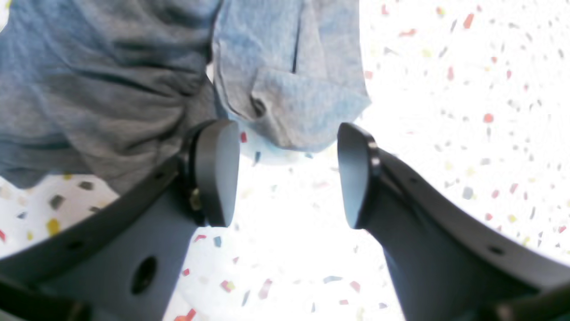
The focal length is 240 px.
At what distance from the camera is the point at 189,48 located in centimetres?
18.6

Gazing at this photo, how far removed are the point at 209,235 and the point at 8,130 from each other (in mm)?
165

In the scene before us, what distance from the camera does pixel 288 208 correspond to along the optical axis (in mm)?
223

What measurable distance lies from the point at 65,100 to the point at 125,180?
0.072m

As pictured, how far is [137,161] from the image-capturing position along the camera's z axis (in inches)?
7.02

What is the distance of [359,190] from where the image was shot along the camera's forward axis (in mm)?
90

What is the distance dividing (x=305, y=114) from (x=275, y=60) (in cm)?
5.4

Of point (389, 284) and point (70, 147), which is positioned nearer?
point (70, 147)

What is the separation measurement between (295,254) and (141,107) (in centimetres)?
17.7

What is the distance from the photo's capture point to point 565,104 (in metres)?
0.270

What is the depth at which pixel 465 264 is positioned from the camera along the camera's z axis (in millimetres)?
52

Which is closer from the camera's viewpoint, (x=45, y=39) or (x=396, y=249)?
(x=396, y=249)

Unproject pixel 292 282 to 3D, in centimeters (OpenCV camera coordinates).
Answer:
(0.6, 11.1, 22.4)

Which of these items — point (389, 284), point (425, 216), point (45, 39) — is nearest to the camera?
point (425, 216)

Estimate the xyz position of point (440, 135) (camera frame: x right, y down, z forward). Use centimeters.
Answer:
(15.7, -2.6, 24.6)

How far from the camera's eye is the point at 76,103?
0.175 m

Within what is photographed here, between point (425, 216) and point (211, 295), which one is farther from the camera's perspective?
point (211, 295)

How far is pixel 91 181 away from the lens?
196 millimetres

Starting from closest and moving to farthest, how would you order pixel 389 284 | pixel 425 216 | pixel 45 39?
1. pixel 425 216
2. pixel 45 39
3. pixel 389 284

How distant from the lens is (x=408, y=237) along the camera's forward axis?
71mm

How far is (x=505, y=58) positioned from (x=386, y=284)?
0.267 m

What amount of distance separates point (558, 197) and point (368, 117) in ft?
0.812

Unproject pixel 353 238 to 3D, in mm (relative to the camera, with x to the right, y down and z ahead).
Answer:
(65, 74, 233)
